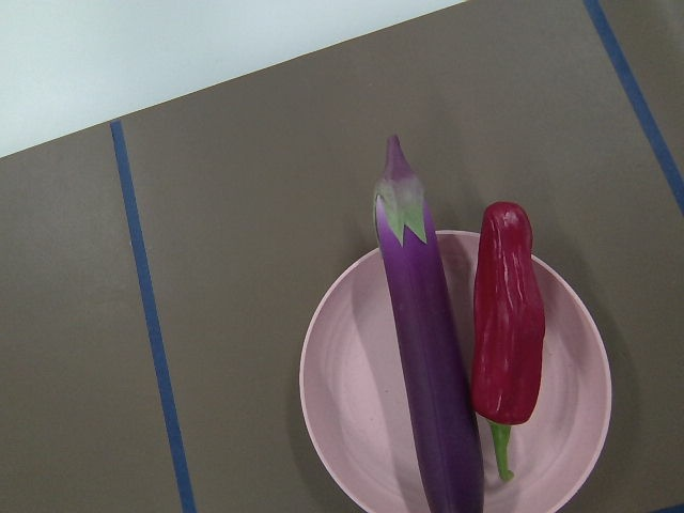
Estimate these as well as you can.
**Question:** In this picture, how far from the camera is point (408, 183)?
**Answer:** About 31.4 centimeters.

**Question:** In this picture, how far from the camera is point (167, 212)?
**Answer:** About 41.0 centimeters.

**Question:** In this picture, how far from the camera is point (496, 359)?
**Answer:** About 29.5 centimeters.

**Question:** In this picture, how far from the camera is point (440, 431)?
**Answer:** About 31.0 centimeters.

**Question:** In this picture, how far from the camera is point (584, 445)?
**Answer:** About 31.8 centimeters.

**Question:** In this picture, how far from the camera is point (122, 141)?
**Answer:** About 42.7 centimeters.

